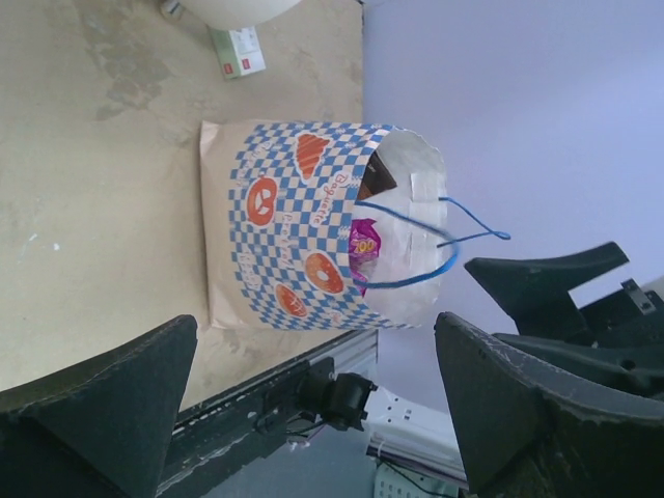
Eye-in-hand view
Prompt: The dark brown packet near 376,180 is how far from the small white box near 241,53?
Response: roughly 256 mm

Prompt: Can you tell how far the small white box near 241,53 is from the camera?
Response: roughly 542 mm

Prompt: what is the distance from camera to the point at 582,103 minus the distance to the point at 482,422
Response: roughly 612 mm

